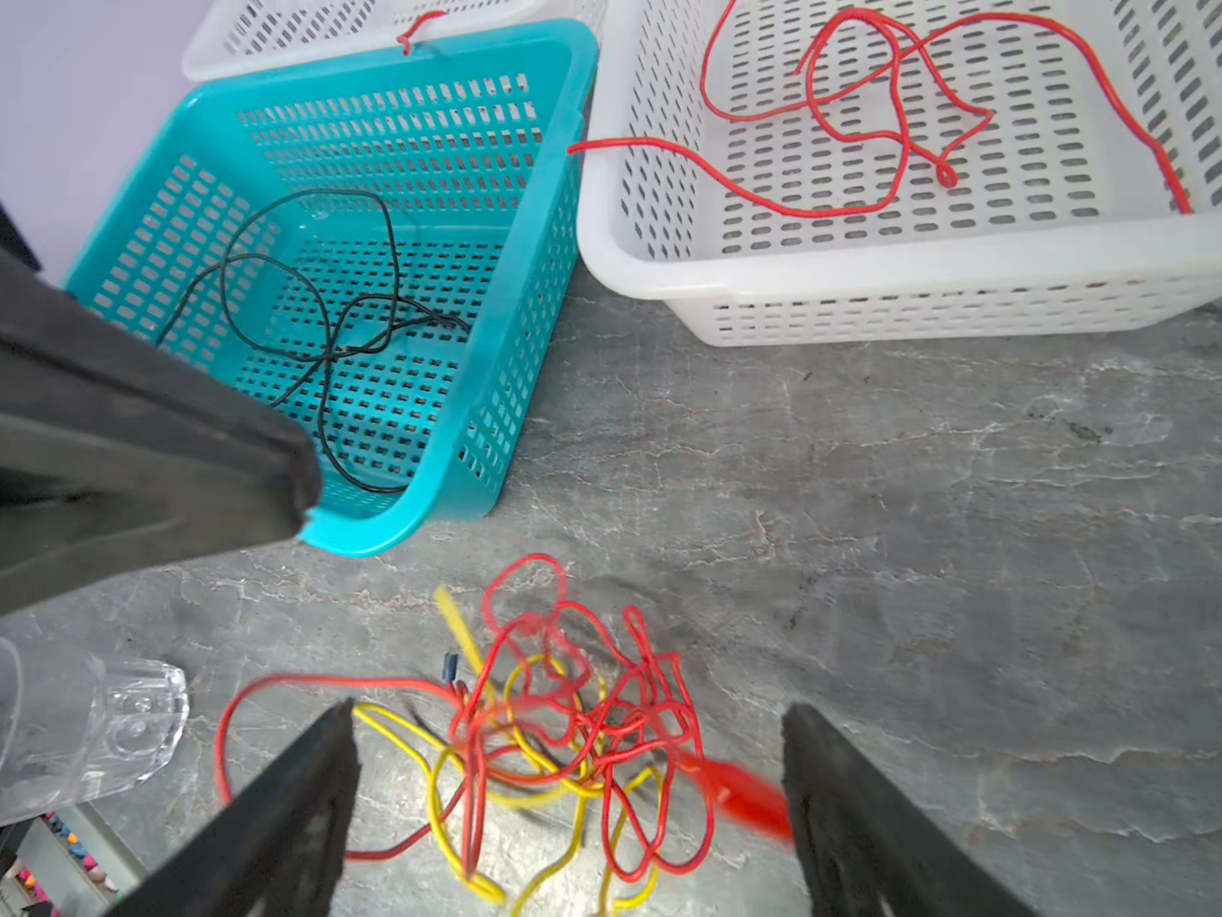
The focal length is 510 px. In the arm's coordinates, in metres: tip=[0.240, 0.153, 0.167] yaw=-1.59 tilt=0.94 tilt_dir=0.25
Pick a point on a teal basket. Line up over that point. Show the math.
Teal basket: at (445, 128)
Going straight down, the gripper lands at: (678, 707)
Gap right in the image: about -0.108 m
Gap up in the image: about 0.309 m
Image right, in the arm's axes = (cos(yaw), sin(yaw)) = (cos(-1.59), sin(-1.59)) = (-0.019, -1.000)
Image up, in the arm's axes = (-sin(yaw), cos(yaw)) = (1.000, -0.019)
Move = gap right * image right + gap up * image up = -0.108 * (-0.019, -1.000) + 0.309 * (1.000, -0.019) = (0.311, 0.102) m
New position = tip + move = (0.240, 0.153) + (0.311, 0.102) = (0.551, 0.255) m
Distance to move = sqrt(0.311^2 + 0.102^2) = 0.327 m
Already lined up (within 0.02 m)? 0.327 >= 0.02, so no
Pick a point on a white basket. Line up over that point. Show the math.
White basket: at (1056, 246)
Going straight down, the gripper lands at: (678, 707)
Gap right in the image: about 0.131 m
Gap up in the image: about 0.113 m
Image right, in the arm's axes = (cos(yaw), sin(yaw)) = (cos(-1.59), sin(-1.59)) = (-0.019, -1.000)
Image up, in the arm's axes = (-sin(yaw), cos(yaw)) = (1.000, -0.019)
Move = gap right * image right + gap up * image up = 0.131 * (-0.019, -1.000) + 0.113 * (1.000, -0.019) = (0.111, -0.133) m
New position = tip + move = (0.240, 0.153) + (0.111, -0.133) = (0.351, 0.020) m
Distance to move = sqrt(0.111^2 + (-0.133)^2) = 0.173 m
Already lined up (within 0.02 m)? 0.173 >= 0.02, so no
